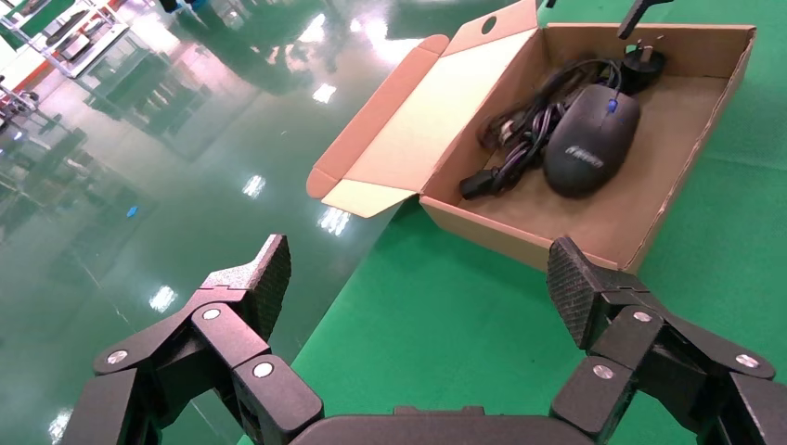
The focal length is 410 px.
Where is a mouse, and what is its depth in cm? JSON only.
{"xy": [591, 139], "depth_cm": 32.5}
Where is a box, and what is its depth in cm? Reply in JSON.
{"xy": [406, 150], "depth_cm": 45.6}
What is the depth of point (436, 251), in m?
0.388
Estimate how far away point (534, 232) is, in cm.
35.4
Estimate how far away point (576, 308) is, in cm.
13.2
